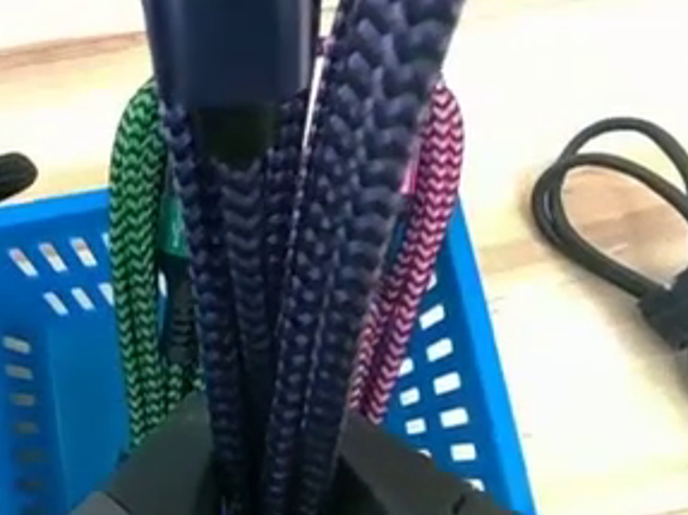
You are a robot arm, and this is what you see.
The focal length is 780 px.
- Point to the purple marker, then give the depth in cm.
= No purple marker in this image.
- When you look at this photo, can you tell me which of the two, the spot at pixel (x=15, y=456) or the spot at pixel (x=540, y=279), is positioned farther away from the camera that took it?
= spot at pixel (x=540, y=279)
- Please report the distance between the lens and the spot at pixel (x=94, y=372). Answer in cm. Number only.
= 20.3
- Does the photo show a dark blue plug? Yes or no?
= Yes.
